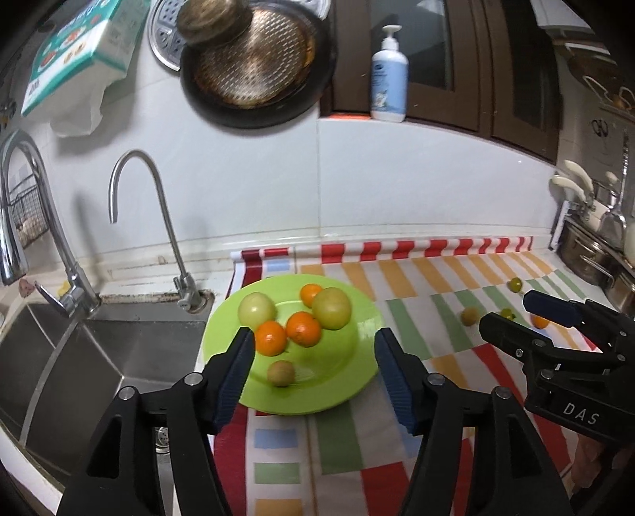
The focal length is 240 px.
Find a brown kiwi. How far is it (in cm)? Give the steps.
Pixel: (281, 373)
Endpoints: (266, 374), (295, 374)
Span in the image = 295 - 266 = 29 px
Real span ≈ 2.8 cm
Depth = focal length × real span / span in the image = 240 × 2.8 / 29 = 23.2 cm
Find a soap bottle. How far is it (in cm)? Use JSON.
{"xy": [389, 79], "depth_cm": 29.0}
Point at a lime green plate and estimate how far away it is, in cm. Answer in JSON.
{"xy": [357, 357], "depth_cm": 25.5}
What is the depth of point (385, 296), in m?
0.359
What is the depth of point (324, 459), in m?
0.169
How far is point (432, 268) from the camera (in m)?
0.419
